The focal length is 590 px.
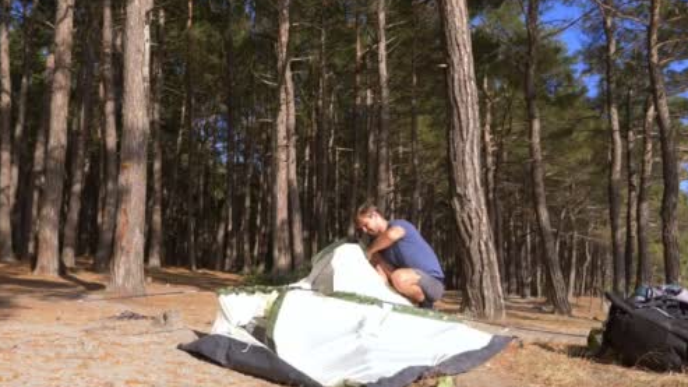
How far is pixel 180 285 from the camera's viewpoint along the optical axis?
456 inches

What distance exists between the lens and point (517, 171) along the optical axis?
2372 centimetres

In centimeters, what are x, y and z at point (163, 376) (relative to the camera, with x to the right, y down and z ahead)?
(-93, 94, 302)

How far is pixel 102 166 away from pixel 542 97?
1260 cm

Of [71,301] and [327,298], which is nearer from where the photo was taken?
[327,298]

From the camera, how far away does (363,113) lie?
60.3ft

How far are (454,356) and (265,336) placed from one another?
117cm

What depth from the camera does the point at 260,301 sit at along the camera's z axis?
3937 millimetres

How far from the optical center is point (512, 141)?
20.4 metres

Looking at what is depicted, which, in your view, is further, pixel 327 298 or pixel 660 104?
pixel 660 104

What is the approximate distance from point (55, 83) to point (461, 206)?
25.8 ft

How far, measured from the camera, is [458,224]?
20.3 ft

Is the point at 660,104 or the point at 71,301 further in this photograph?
the point at 660,104

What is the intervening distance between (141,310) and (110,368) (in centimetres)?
367

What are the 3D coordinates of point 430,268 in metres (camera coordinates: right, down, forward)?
(0.67, 0.58, 4.52)

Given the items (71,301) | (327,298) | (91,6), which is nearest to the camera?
(327,298)

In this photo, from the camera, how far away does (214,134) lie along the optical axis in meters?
24.1

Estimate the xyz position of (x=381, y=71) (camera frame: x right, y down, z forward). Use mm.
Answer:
(843, -2712, 13192)

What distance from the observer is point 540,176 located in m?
11.1

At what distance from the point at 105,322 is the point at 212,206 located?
2528cm

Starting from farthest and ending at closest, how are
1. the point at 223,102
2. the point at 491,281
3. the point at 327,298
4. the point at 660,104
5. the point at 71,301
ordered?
the point at 223,102 > the point at 660,104 > the point at 71,301 > the point at 491,281 > the point at 327,298

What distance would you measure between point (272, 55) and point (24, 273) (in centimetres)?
1049

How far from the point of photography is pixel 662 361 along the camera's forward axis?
3.79 m
